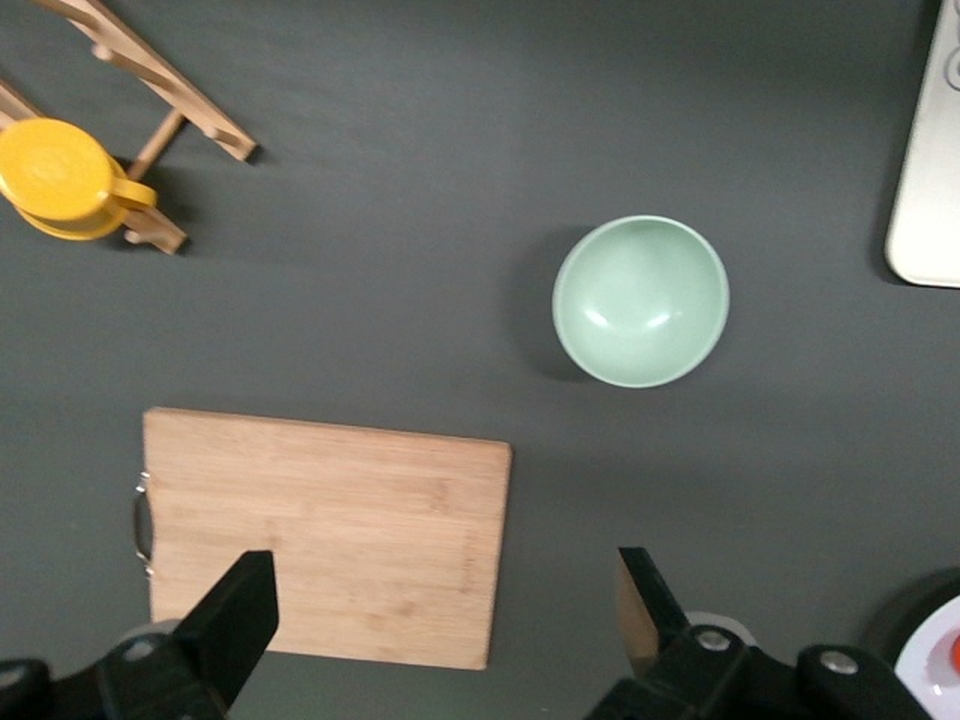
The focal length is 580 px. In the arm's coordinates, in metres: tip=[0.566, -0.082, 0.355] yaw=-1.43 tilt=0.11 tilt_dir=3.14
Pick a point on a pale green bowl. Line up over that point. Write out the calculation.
Pale green bowl: pixel (641, 291)
Going straight down, the gripper lands at: (479, 355)
Error right in the image ≈ 0.139 m
Error up in the image ≈ 0.055 m
Image right, in the arm's axes = (cos(yaw), sin(yaw)) = (cos(-1.43), sin(-1.43)) = (0.140, -0.990)
Image up, in the arm's axes = (-sin(yaw), cos(yaw)) = (0.990, 0.140)
Move = error right × image right + error up × image up = 0.139 × (0.140, -0.990) + 0.055 × (0.990, 0.140) = (0.074, -0.130) m
Target = tip + move = (0.566, -0.082) + (0.074, -0.130) = (0.640, -0.212) m
Distance to move = √(0.074² + (-0.130)²) = 0.150 m
Lined up to begin with (within 0.02 m)? 0.150 ≥ 0.02, so no
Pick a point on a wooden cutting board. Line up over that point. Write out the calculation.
Wooden cutting board: pixel (378, 521)
Going straight down, the gripper lands at: (479, 355)
Error right in the image ≈ -0.096 m
Error up in the image ≈ -0.153 m
Image right, in the arm's axes = (cos(yaw), sin(yaw)) = (cos(-1.43), sin(-1.43)) = (0.140, -0.990)
Image up, in the arm's axes = (-sin(yaw), cos(yaw)) = (0.990, 0.140)
Move = error right × image right + error up × image up = -0.096 × (0.140, -0.990) + (-0.153) × (0.990, 0.140) = (-0.165, 0.074) m
Target = tip + move = (0.566, -0.082) + (-0.165, 0.074) = (0.401, -0.008) m
Distance to move = √((-0.165)² + 0.074²) = 0.181 m
Lined up to begin with (within 0.02 m)? 0.181 ≥ 0.02, so no
